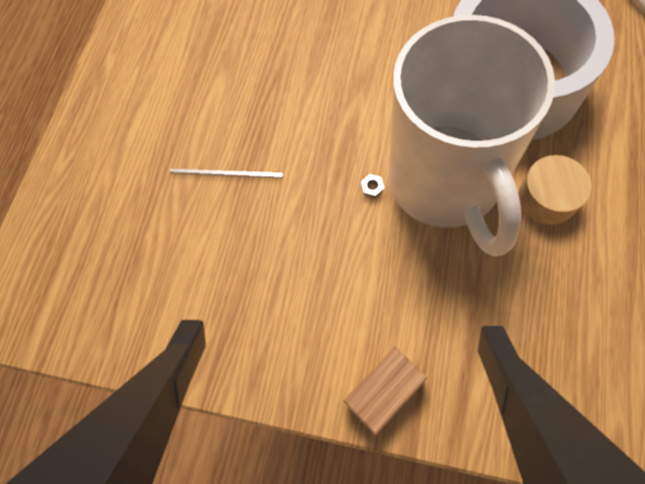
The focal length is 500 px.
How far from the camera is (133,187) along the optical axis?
1.127 ft

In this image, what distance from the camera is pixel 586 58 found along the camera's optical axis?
30.5 cm

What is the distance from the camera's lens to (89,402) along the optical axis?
1.068 metres

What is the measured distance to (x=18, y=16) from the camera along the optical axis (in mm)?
1459

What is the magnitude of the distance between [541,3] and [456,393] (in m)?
0.257

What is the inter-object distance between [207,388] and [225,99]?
20.0cm

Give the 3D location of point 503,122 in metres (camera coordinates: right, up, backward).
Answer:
(0.108, 0.071, -0.293)

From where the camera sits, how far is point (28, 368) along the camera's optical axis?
1.010ft

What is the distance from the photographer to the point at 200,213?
332 millimetres

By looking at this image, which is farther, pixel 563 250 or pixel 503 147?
pixel 563 250

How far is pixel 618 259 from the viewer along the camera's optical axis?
29.5 centimetres

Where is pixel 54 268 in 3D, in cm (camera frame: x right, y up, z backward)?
(-17.2, -1.7, -32.9)

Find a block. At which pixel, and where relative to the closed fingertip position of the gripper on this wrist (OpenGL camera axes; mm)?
(385, 390), offset (27, -47, -96)

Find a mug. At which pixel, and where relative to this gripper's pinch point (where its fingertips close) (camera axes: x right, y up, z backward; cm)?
(470, 102), offset (8.4, 11.8, -13.4)

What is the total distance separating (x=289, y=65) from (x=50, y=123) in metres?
0.178

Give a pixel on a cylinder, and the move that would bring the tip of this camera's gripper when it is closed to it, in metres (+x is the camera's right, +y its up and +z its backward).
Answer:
(554, 190), offset (0.132, 0.063, -0.123)

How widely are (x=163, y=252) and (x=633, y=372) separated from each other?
0.951ft

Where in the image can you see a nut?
[372,180]

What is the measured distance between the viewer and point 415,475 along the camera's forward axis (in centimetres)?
95.8
